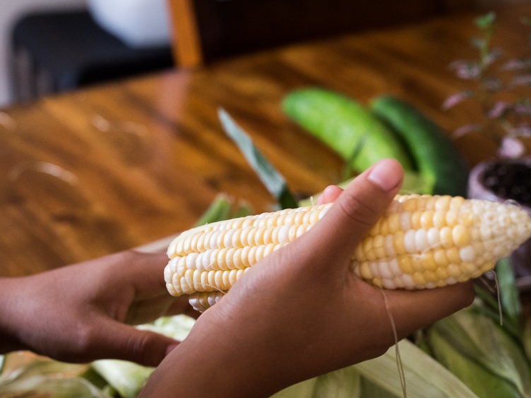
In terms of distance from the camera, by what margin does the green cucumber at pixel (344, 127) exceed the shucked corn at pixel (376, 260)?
41.5 centimeters
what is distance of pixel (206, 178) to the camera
97.3 centimeters
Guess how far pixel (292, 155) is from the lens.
101.2 centimeters
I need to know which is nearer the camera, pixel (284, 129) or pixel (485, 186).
Pixel (485, 186)
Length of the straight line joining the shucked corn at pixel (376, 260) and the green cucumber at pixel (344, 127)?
43.0 centimeters
